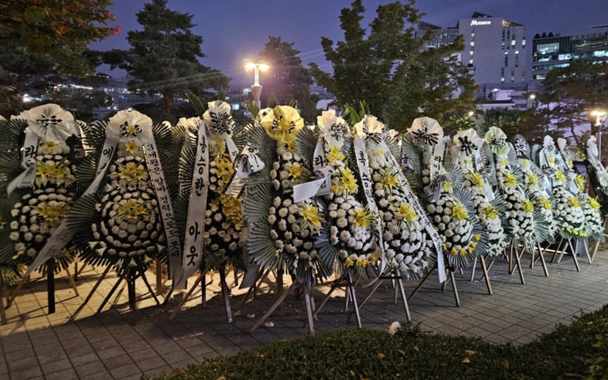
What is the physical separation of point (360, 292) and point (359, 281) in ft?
1.81

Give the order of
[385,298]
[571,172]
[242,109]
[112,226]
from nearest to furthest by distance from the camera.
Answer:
[112,226] → [385,298] → [571,172] → [242,109]

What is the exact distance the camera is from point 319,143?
476 centimetres

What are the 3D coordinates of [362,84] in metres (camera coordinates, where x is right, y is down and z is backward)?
(2.03, -3.64, -16.41)

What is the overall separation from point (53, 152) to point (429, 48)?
14.8 meters

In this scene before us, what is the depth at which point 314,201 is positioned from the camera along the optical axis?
180 inches

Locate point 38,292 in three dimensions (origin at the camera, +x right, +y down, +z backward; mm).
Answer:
(-3492, 1349, -6227)

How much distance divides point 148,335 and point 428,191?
3437mm

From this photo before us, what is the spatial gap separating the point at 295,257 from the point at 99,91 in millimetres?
18615

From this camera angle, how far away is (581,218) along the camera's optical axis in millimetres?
7531

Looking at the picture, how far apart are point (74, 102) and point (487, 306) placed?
17640 mm

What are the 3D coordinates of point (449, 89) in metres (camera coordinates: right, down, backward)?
(5.47, -3.77, -17.83)

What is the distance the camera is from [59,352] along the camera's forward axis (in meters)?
4.27

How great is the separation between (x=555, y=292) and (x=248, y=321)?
13.4 ft

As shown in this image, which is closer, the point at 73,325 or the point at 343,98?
the point at 73,325

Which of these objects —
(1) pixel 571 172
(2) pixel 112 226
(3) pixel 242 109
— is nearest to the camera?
(2) pixel 112 226

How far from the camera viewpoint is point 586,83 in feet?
50.2

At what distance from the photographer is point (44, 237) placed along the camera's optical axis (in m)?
4.89

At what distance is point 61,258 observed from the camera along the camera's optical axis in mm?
5219

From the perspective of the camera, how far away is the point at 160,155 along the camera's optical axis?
17.3 ft

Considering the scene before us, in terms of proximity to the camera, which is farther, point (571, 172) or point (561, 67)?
point (561, 67)

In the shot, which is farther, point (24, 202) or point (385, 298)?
point (385, 298)

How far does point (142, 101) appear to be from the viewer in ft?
81.1
